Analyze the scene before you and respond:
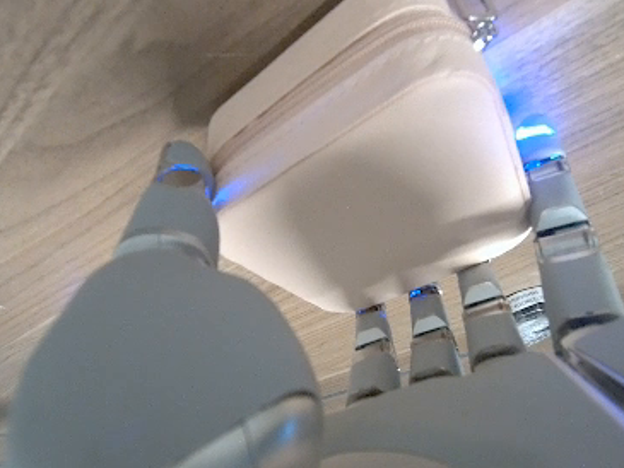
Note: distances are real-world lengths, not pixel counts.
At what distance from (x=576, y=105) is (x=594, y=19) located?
0.135 ft

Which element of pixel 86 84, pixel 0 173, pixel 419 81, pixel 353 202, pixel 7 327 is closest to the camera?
pixel 419 81

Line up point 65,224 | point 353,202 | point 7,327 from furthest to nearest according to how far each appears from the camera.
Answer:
1. point 7,327
2. point 65,224
3. point 353,202

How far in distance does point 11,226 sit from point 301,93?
0.180 metres

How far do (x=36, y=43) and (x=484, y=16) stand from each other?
0.154 meters

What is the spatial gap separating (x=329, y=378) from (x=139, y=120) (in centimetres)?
40.0

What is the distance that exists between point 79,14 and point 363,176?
10.6 centimetres

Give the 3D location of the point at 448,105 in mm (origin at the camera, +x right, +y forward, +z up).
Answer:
(35, 98, 29)

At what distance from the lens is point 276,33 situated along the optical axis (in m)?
0.147

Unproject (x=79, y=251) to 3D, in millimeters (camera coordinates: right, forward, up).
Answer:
(-135, 227, -11)

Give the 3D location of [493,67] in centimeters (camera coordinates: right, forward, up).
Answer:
(7.7, 16.5, 6.4)

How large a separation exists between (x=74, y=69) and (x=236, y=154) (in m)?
0.072

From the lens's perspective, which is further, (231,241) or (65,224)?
(65,224)

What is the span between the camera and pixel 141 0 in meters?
0.134

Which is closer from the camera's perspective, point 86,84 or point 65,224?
point 86,84

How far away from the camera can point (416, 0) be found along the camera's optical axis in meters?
0.111

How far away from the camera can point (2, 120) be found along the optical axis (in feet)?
0.525

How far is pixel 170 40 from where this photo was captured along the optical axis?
0.145m

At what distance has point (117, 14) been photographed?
0.137 m

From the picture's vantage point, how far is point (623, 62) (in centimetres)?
17.1

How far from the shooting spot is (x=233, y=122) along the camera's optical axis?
13.5cm

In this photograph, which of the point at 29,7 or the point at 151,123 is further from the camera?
the point at 151,123

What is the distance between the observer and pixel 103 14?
0.446 ft
